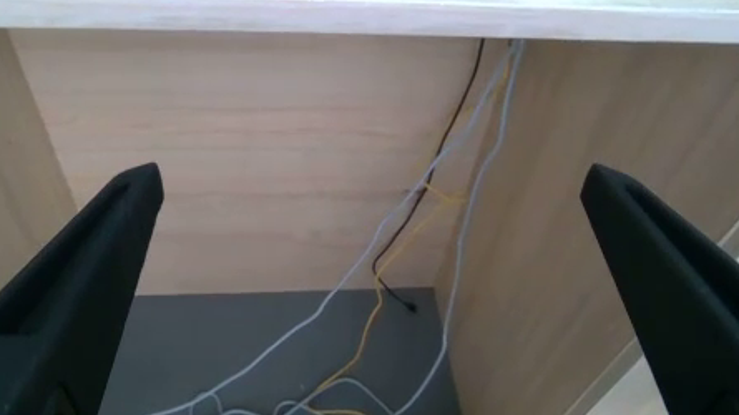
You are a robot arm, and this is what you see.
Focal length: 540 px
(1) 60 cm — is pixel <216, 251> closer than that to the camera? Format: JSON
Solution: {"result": false}
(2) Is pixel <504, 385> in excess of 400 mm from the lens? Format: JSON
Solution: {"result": true}
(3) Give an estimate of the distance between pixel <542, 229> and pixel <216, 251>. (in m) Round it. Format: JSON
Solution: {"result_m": 0.63}
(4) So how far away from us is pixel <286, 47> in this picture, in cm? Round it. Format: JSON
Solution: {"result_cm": 77}
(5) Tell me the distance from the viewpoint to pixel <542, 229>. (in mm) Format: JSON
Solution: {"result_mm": 756}
